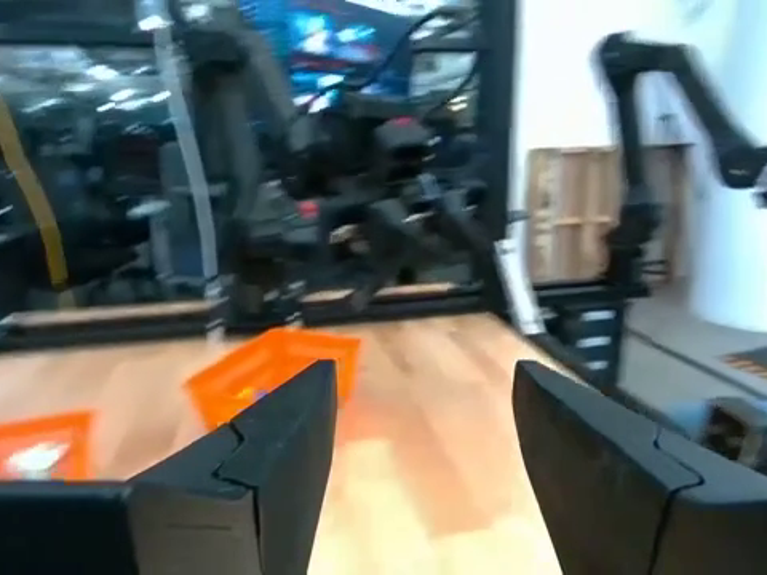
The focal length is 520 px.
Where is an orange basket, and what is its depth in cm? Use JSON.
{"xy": [262, 364], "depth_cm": 56.9}
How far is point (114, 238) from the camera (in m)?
2.843
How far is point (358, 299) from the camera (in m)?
0.779
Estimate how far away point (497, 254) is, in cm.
79.1
